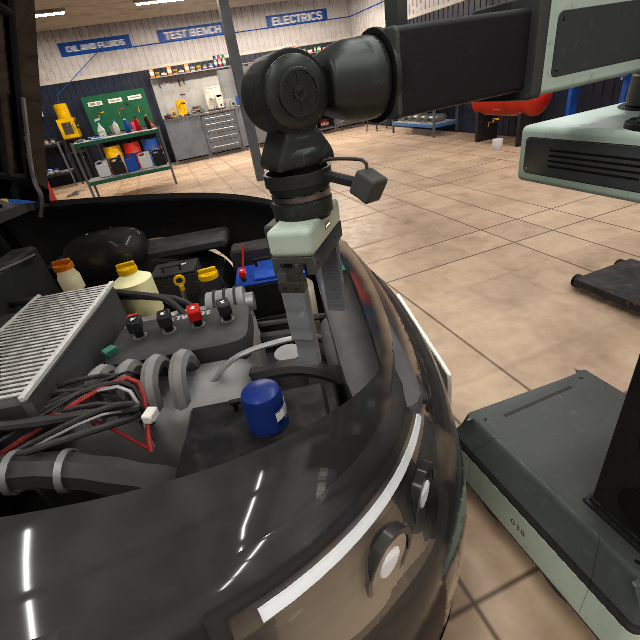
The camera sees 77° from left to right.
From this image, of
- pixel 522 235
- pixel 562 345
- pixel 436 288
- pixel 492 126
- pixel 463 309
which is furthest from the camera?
pixel 492 126

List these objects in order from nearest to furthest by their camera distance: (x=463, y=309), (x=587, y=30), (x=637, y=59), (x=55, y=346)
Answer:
(x=587, y=30)
(x=637, y=59)
(x=55, y=346)
(x=463, y=309)

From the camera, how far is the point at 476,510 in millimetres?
1192

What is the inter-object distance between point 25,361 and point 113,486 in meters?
0.354

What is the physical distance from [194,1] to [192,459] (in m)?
8.972

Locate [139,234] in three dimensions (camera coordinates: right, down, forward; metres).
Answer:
(-0.670, -0.317, 1.484)

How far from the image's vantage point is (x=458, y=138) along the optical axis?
6382 millimetres

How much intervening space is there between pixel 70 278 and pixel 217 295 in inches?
21.24

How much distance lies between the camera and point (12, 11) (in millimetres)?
1111

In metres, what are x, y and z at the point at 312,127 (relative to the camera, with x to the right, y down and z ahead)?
(-0.007, -0.178, 0.371)

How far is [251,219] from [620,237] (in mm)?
2398

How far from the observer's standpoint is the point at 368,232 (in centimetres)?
334.2

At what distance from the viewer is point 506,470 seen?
1030mm

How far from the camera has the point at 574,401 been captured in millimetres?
1142

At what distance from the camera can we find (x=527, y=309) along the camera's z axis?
204.2 centimetres

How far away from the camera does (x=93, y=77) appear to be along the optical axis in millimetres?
7897

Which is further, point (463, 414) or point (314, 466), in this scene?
point (463, 414)

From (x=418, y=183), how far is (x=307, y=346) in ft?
14.479

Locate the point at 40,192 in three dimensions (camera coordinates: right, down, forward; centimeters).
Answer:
(-94.7, -43.2, 135.4)

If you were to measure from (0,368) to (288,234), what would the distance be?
0.781m

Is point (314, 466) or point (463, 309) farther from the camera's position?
point (463, 309)

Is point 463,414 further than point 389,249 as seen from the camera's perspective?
No

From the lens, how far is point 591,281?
6.717ft
